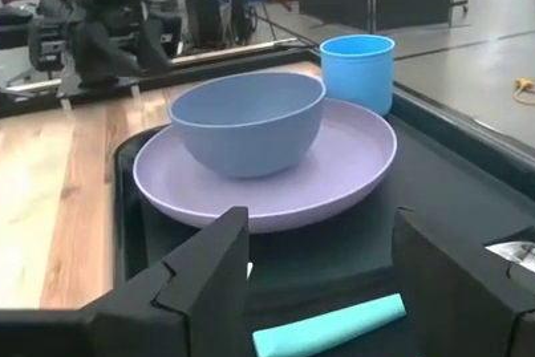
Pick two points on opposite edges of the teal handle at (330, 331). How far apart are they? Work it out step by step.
Physical size ≈ 1.8 cm
Opposite edges: (326, 314), (334, 346)
Size in the image = √((334 − 326)² + (346 − 314)²) = 33 px
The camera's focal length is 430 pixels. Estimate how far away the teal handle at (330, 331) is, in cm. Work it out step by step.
Distance = focal length × physical size ÷ size in the image = 430 × 1.8 ÷ 33 = 23.5 cm
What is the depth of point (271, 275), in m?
0.310
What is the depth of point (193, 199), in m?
0.396
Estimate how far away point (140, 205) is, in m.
0.406
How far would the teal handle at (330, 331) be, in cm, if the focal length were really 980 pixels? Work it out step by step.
Distance = focal length × physical size ÷ size in the image = 980 × 1.8 ÷ 33 = 53.5 cm
